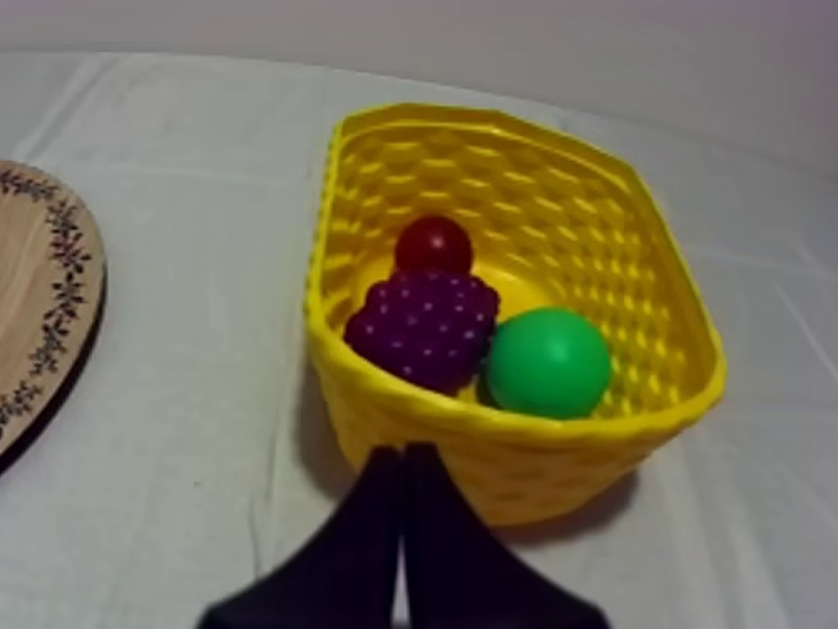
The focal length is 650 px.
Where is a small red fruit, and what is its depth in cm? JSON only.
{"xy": [435, 245], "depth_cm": 38.4}
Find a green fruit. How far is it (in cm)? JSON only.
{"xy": [547, 357], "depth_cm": 31.7}
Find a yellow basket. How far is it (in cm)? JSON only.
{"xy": [547, 201], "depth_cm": 40.1}
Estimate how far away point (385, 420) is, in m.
0.23
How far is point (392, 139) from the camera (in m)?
0.36
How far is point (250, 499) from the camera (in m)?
0.28
